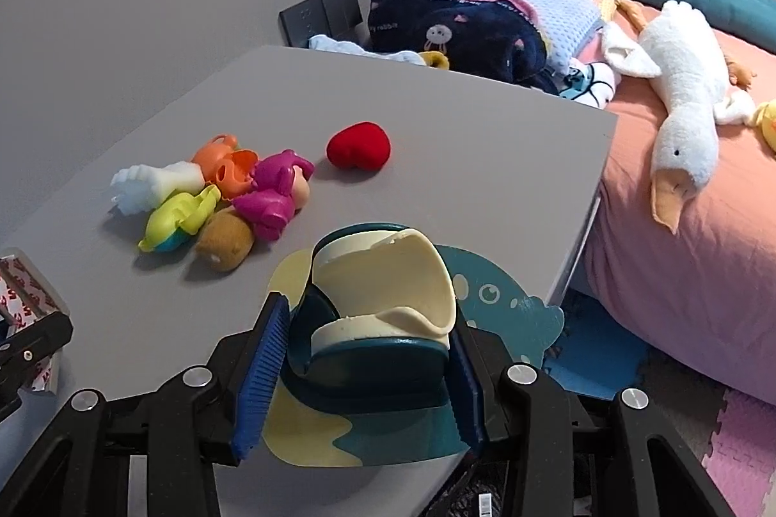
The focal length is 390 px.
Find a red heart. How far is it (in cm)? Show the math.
Position in the image: (358, 146)
Edge pixels: (328, 143), (390, 148)
Size in pixels = sqrt((390 - 328)^2 + (148 - 143)^2) = 62 px
Real size: about 4.7 cm
Depth = focal length * real size / size in pixels = 390 * 4.7 / 62 = 29.6 cm
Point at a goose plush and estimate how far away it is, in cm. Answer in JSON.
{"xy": [678, 54], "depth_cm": 64.0}
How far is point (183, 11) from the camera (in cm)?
43.7
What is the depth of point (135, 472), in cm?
15.0
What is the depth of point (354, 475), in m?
0.15
